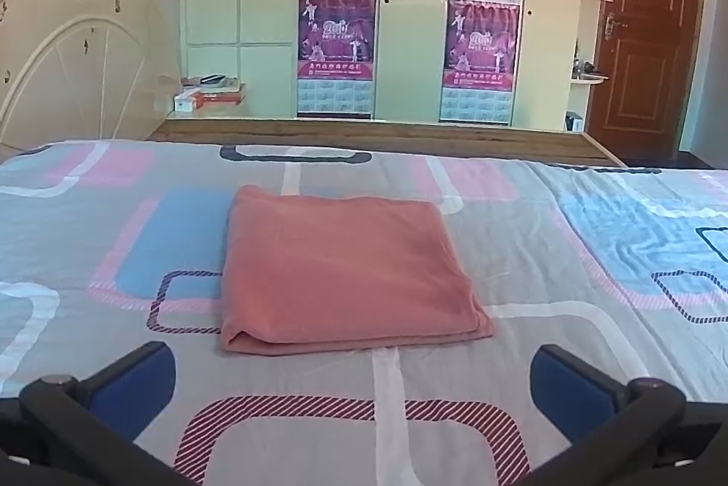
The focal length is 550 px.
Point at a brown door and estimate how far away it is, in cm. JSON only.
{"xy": [648, 14], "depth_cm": 302.8}
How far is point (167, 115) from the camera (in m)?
2.29
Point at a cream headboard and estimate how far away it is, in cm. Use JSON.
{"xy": [74, 51], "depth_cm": 137.5}
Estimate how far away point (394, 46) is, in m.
2.66
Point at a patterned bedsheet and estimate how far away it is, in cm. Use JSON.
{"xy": [1, 308], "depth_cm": 46.1}
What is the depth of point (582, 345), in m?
0.48
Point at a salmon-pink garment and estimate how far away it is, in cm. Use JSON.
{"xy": [346, 272], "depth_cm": 56.5}
